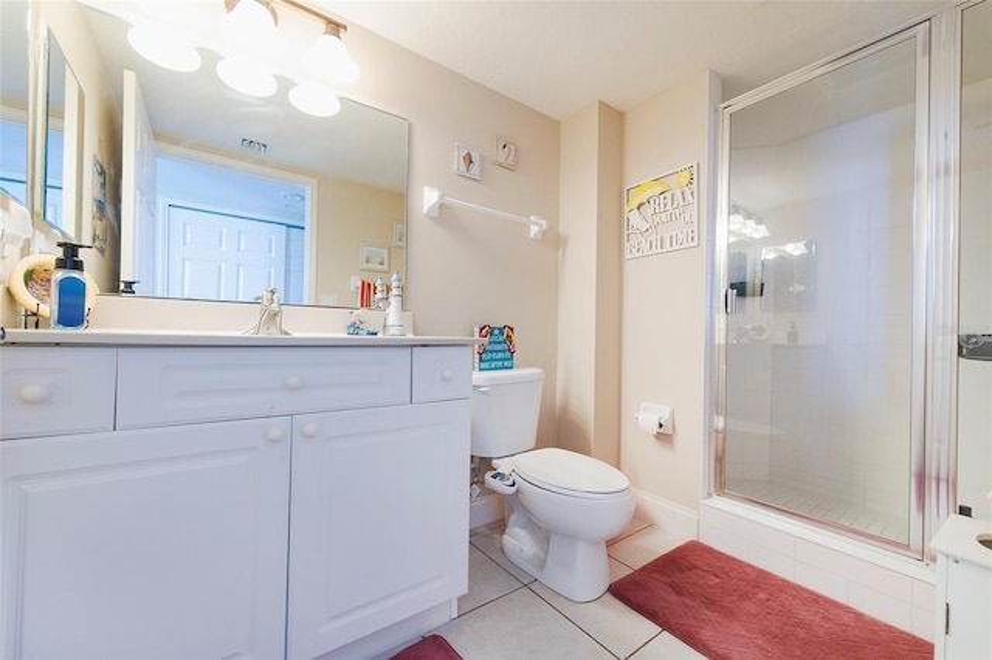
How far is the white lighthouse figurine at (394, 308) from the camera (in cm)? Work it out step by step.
Opposite edges: (395, 272), (395, 336)
Real size ≈ 23.6 cm
Apparent size = 336 − 272 = 64 px
Focal length ≈ 400 px
Distance from the camera = focal length × real size / apparent size = 400 × 23.6 / 64 = 147.5 cm
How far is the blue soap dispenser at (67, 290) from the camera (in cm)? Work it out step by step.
Opposite edges: (70, 241), (68, 330)
Real size ≈ 19.1 cm
Apparent size = √((70 − 68)² + (330 − 241)²) = 89 px
Distance from the camera = focal length × real size / apparent size = 400 × 19.1 / 89 = 85.8 cm
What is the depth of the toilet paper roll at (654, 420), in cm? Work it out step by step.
Opposite edges: (635, 418), (673, 418)
Real size ≈ 17.8 cm
Apparent size = 673 − 635 = 38 px
Distance from the camera = focal length × real size / apparent size = 400 × 17.8 / 38 = 187.4 cm
